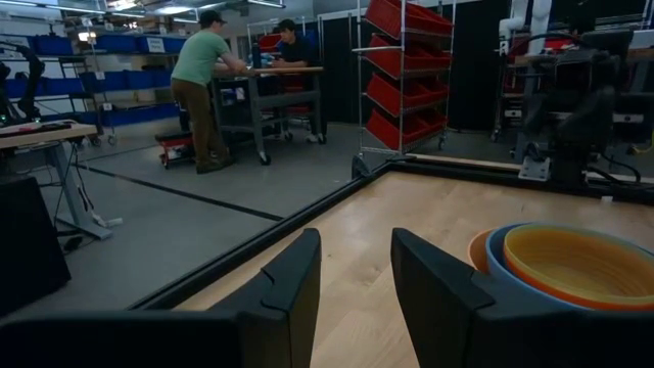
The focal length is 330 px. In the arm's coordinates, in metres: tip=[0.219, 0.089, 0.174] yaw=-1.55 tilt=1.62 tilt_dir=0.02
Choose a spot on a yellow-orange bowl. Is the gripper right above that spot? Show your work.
Yellow-orange bowl: at (572, 260)
Going straight down, the gripper lands: below the picture
Gap right in the picture ≈ 0.240 m
Gap up in the picture ≈ 0.206 m
Picture right, in the arm's axes = (cos(yaw), sin(yaw)) = (cos(-1.55), sin(-1.55)) = (0.021, -1.000)
Picture up, in the arm's axes = (-sin(yaw), cos(yaw)) = (1.000, 0.021)
Move = gap right × picture right + gap up × picture up = 0.240 × (0.021, -1.000) + 0.206 × (1.000, 0.021) = (0.211, -0.236) m
Target = tip + move = (0.219, 0.089) + (0.211, -0.236) = (0.430, -0.147) m
Length of the move = √(0.211² + (-0.236)²) = 0.317 m
Lined up (within 0.02 m)? 0.317 ≥ 0.02, so no
